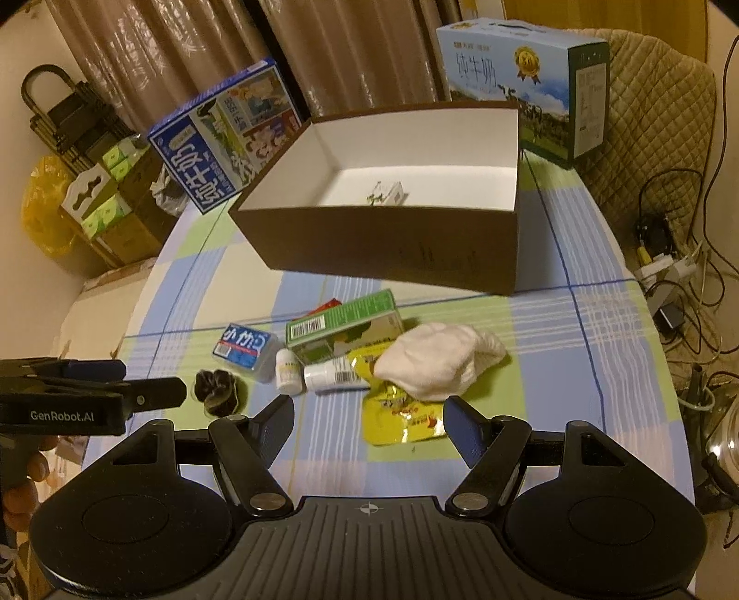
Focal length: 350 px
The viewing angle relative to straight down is 40 degrees.
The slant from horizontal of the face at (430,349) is 20 degrees.
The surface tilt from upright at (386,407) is 73 degrees.
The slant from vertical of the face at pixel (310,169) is 2 degrees.
